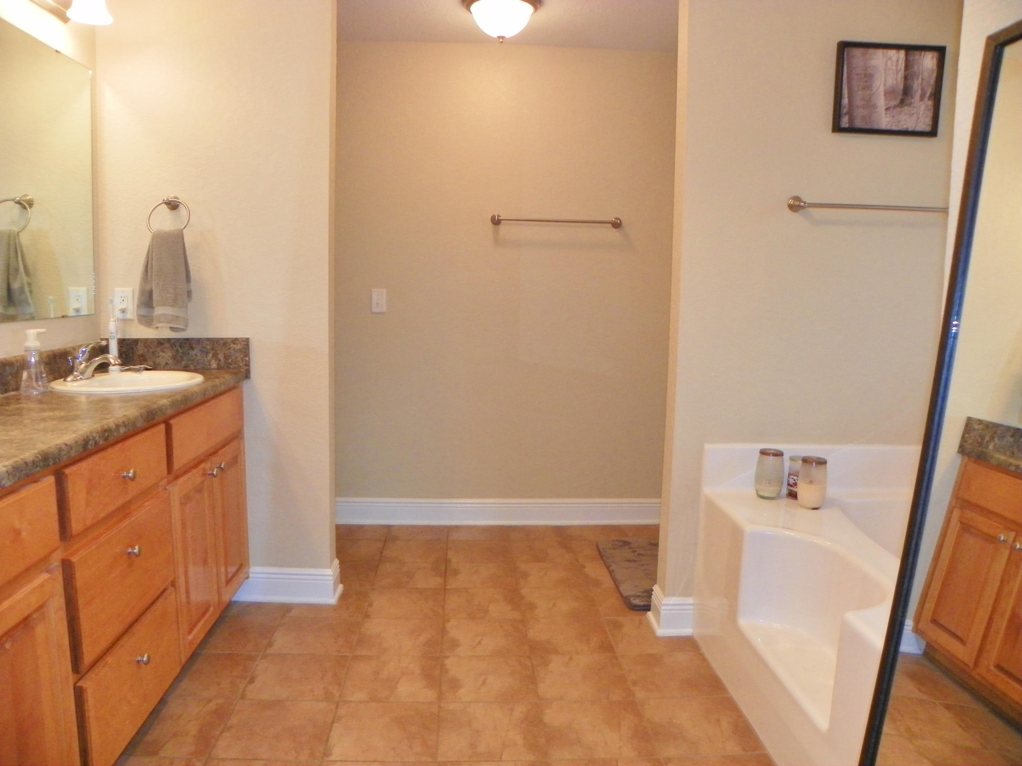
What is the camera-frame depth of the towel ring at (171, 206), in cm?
276.2
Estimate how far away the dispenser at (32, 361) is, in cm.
215.5
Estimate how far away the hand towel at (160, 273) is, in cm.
274.2
